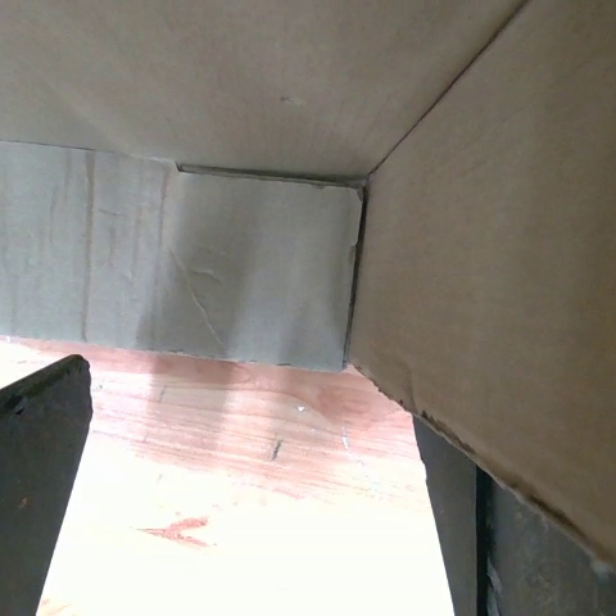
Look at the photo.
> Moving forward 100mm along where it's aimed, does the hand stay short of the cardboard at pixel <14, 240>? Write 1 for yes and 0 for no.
0
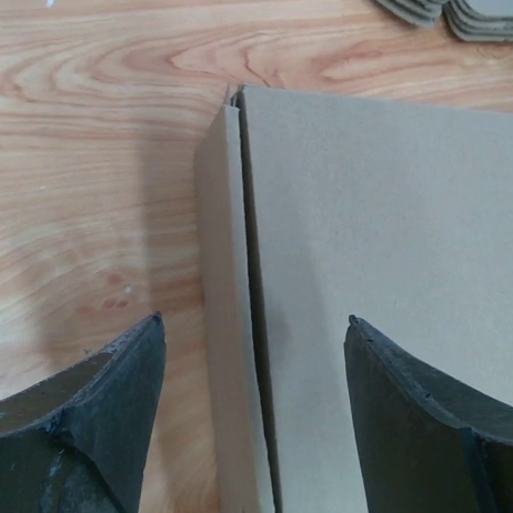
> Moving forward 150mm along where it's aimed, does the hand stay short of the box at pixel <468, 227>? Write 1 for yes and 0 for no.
0
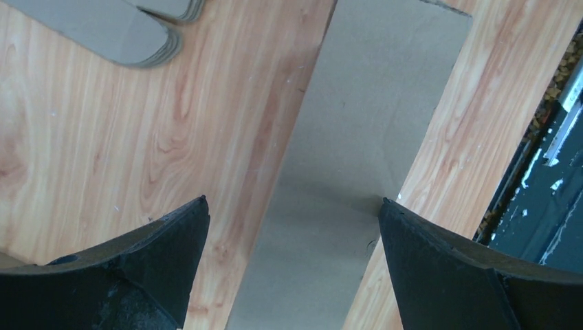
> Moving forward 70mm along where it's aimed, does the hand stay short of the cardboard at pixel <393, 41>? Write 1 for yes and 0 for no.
0
